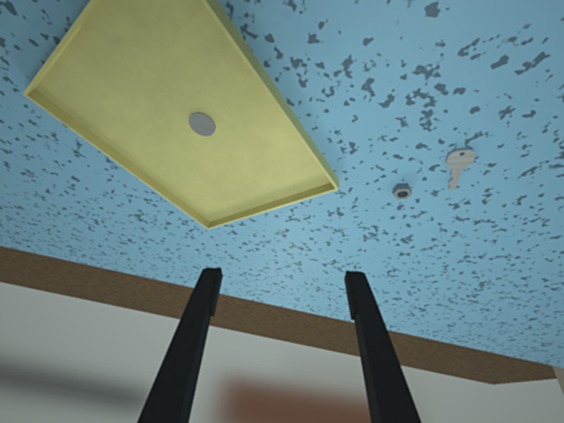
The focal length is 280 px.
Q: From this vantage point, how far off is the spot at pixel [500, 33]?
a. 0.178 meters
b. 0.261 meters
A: a
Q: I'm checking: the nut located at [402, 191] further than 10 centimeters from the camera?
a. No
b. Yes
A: b
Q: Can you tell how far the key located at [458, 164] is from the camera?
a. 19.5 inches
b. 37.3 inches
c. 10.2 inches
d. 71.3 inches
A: c
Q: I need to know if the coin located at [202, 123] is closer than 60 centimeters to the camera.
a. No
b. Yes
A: b
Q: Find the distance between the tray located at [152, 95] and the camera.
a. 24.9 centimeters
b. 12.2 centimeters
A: a
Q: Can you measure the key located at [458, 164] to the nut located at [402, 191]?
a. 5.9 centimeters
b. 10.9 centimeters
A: a
